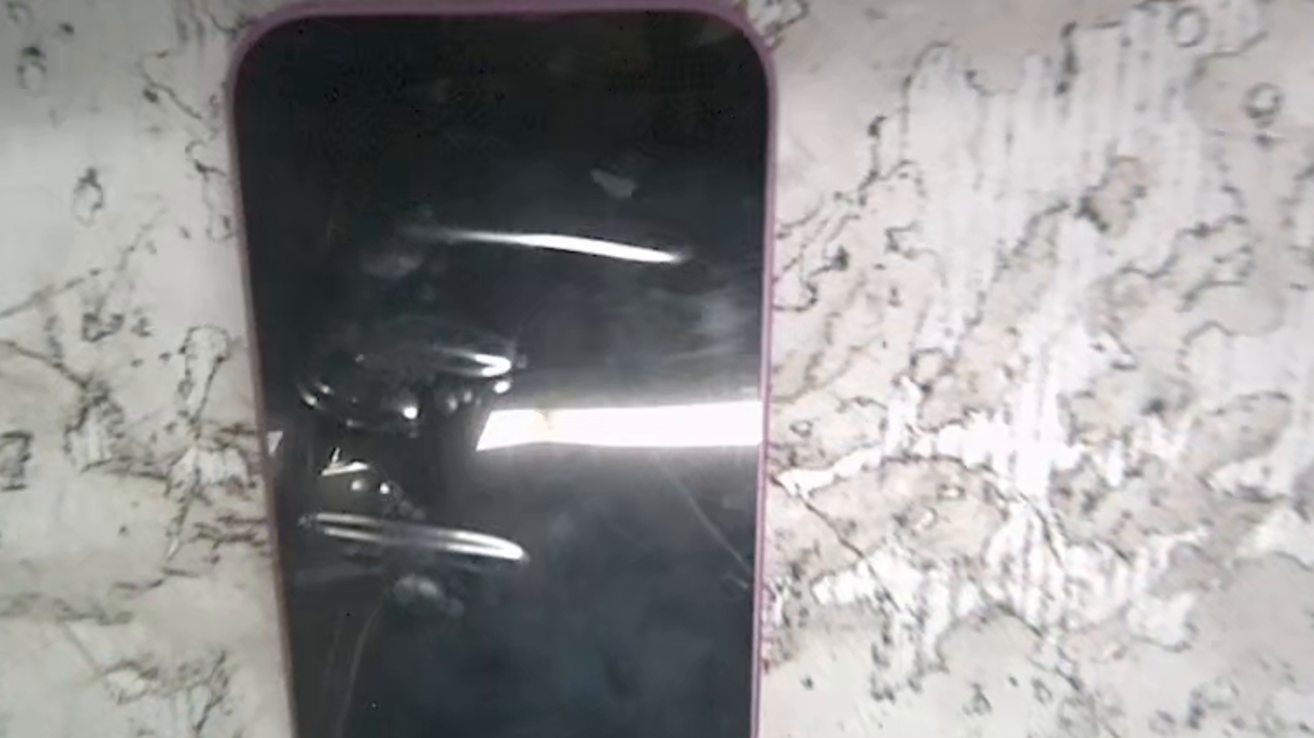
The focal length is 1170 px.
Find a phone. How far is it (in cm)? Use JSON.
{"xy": [496, 168], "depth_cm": 15.2}
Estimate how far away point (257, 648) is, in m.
0.181
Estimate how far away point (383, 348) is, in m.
0.158
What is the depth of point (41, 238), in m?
0.163
